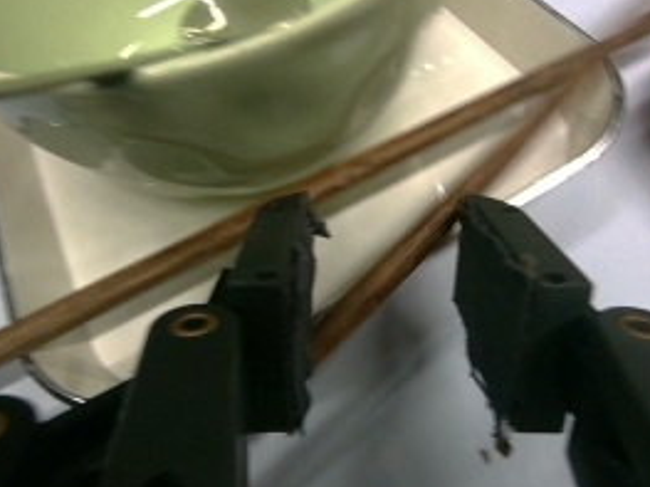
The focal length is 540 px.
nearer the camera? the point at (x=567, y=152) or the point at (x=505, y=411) That's the point at (x=505, y=411).
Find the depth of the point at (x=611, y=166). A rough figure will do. The point at (x=611, y=166) sits about 132 mm away.
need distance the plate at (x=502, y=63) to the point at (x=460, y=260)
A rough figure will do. Looks like 86 mm.
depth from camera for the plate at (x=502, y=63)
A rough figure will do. I'd say 152 mm.
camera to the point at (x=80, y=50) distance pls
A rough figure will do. It's roughly 145 mm from the lens.
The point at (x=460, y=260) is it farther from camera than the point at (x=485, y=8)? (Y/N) N
